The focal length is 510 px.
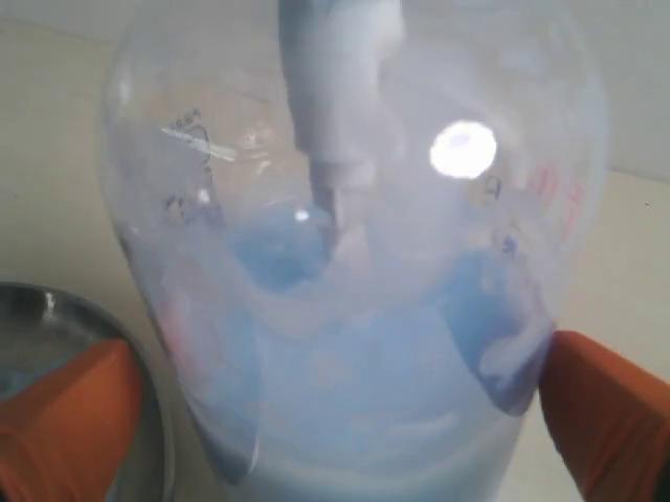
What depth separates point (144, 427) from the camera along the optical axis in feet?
0.710

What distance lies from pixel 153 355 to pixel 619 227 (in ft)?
0.889

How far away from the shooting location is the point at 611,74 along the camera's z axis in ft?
1.054

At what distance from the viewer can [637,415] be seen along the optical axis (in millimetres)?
87

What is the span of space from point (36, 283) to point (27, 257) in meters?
0.028

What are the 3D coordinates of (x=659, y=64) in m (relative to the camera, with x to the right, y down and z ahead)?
(0.191, -0.098, 0.305)

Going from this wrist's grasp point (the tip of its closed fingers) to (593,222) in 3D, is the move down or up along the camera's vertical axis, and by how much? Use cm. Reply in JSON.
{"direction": "up", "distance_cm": 3.9}

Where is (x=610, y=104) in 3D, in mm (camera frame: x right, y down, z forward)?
(177, -81, 332)

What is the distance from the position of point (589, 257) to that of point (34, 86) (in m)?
0.513

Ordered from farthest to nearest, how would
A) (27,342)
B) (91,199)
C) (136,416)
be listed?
(91,199) → (27,342) → (136,416)

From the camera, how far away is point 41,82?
0.519m

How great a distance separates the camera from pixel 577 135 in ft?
1.137

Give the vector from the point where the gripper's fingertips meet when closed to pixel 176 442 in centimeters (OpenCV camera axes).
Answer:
(-6.8, 5.6, 9.9)

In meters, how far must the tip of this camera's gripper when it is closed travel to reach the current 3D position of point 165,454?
0.120

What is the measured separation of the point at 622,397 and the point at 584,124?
11.72 inches

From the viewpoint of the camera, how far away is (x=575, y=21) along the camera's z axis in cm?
31.6

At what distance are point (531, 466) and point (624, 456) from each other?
12.7 cm

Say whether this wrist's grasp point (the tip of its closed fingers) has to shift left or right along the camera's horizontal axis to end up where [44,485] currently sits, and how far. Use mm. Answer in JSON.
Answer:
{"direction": "left", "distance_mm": 49}

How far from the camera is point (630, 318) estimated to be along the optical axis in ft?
0.841

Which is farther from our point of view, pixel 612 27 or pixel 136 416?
pixel 612 27

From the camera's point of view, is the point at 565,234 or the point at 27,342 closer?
the point at 27,342

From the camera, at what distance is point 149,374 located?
0.237 m

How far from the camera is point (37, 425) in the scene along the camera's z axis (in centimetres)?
8.3

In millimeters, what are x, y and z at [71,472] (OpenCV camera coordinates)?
(-47, 43, 93)

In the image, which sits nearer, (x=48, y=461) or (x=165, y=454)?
(x=48, y=461)

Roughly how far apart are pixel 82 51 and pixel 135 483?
518mm

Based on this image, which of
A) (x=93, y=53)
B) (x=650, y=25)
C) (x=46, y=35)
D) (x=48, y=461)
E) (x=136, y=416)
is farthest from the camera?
(x=46, y=35)
